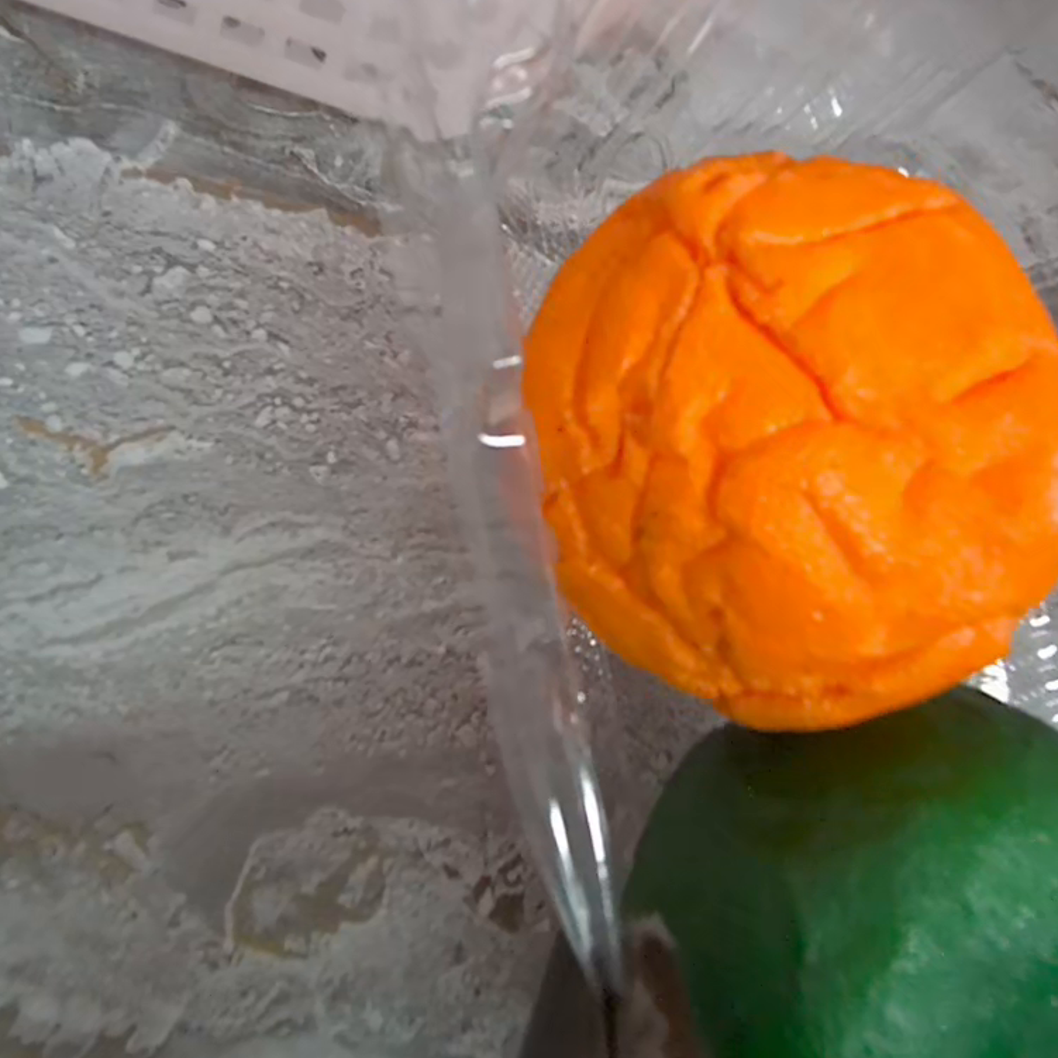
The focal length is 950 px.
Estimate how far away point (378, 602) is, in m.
0.15
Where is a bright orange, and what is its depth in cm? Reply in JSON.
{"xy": [796, 354], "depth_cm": 11.1}
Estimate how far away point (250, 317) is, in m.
0.17
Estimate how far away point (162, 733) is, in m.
0.13
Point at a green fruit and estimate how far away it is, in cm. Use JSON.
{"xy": [909, 888], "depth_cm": 9.7}
